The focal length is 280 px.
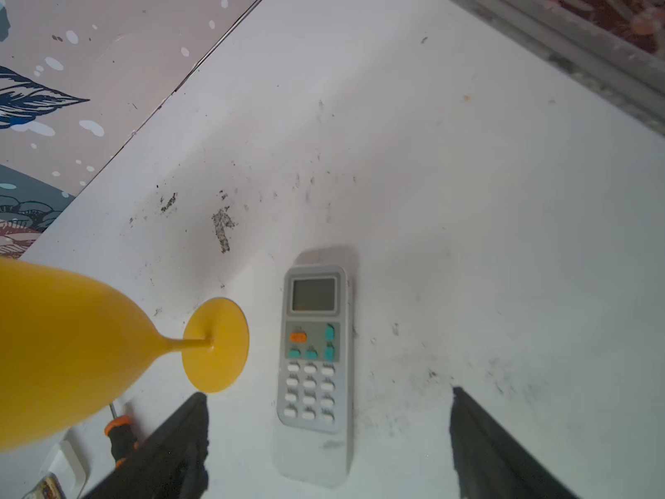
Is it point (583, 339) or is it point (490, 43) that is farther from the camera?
point (490, 43)

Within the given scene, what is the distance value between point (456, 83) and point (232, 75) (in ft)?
0.834

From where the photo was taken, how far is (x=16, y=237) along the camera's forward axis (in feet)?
1.449

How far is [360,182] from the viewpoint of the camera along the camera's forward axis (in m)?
0.233

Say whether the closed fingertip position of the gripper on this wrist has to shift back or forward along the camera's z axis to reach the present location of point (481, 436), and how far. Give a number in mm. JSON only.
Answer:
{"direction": "back", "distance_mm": 19}

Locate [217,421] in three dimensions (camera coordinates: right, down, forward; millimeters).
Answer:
(-94, 133, 232)

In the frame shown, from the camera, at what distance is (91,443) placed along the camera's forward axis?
280 mm

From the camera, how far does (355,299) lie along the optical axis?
212mm

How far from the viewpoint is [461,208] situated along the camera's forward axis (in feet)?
0.650

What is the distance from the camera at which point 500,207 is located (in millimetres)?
189

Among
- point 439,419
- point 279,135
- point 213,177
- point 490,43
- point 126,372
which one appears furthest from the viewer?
point 213,177

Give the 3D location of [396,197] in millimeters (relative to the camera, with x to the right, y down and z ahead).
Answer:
(50, -38, 218)

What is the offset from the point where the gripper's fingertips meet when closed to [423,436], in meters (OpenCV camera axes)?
(0.058, 0.059, 0.081)

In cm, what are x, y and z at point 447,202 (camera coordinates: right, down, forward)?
(8.3, -3.2, 20.3)

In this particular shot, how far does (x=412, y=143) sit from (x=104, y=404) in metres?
0.250

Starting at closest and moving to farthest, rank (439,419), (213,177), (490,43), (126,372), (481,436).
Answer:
(481,436) < (126,372) < (439,419) < (490,43) < (213,177)

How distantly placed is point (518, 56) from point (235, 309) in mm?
293

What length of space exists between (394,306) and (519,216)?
0.099 metres

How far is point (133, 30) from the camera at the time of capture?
0.338 meters

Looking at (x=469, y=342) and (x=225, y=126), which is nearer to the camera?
(x=469, y=342)

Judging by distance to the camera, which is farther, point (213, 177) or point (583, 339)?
point (213, 177)

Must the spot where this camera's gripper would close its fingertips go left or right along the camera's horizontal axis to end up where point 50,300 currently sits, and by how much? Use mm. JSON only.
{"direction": "left", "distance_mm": 120}

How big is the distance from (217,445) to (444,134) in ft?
0.959

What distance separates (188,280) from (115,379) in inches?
5.80

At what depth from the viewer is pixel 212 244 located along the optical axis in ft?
0.917

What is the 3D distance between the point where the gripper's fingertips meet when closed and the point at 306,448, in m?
0.117

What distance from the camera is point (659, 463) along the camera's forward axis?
13.7cm
